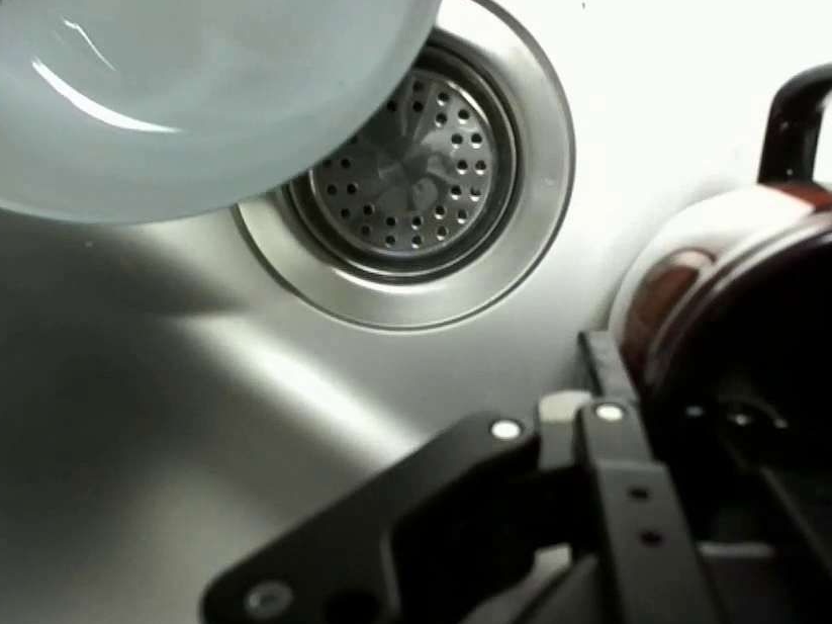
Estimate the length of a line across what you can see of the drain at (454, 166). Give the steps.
True span ≈ 11.7 cm
Edge pixels: (318, 307), (550, 67)
Span in the image = √((550 - 318)² + (307 - 67)²) = 334 px
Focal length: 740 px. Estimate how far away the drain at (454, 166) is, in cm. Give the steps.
Distance = focal length · true span / span in the image = 740 · 11.7 / 334 = 25.9 cm
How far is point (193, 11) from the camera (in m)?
0.256
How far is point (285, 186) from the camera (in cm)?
26.1
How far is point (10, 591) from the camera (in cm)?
27.3
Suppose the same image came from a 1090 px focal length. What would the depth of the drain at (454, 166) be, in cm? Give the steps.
Distance = focal length · true span / span in the image = 1090 · 11.7 / 334 = 38.2 cm
